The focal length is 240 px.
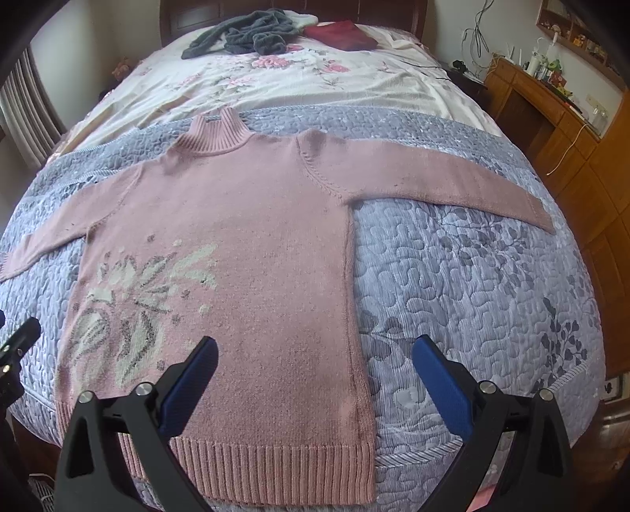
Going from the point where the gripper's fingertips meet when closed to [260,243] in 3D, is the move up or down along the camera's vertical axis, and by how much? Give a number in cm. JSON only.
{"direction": "up", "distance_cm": 6.7}

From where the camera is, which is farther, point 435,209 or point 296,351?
point 435,209

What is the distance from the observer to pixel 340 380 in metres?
0.219

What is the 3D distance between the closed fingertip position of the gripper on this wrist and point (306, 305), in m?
0.124

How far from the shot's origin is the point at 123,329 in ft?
0.731

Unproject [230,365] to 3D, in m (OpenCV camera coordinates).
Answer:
(-0.086, 0.099, 0.222)

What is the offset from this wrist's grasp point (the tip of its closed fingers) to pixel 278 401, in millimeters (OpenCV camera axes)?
(-38, 94, 80)

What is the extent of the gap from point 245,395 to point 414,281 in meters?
0.223

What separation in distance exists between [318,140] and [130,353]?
438mm

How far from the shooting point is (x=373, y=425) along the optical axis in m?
0.201

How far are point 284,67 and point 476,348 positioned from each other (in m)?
0.929

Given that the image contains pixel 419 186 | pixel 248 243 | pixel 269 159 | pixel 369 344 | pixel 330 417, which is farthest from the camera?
pixel 269 159

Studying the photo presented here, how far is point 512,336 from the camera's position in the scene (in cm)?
22.9

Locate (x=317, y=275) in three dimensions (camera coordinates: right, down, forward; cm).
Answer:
(0.2, 0.9, 26.8)

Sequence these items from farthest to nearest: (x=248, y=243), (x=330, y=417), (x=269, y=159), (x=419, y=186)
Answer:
1. (x=269, y=159)
2. (x=419, y=186)
3. (x=248, y=243)
4. (x=330, y=417)

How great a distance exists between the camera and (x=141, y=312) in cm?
23.9

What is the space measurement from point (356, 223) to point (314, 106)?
0.371 m

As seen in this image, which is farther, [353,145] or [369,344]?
[353,145]

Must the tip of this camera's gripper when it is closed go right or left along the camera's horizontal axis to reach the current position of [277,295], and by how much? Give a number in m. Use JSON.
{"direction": "left", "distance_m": 0.043}

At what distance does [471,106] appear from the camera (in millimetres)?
576

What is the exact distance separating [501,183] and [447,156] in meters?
0.127

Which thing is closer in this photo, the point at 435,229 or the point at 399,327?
the point at 399,327

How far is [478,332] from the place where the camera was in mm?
241

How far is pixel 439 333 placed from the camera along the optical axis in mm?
241

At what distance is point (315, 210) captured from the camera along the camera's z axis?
31.8 centimetres

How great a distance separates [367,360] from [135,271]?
31.6 centimetres

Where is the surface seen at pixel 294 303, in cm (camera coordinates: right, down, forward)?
(-2.2, 3.8, 25.5)
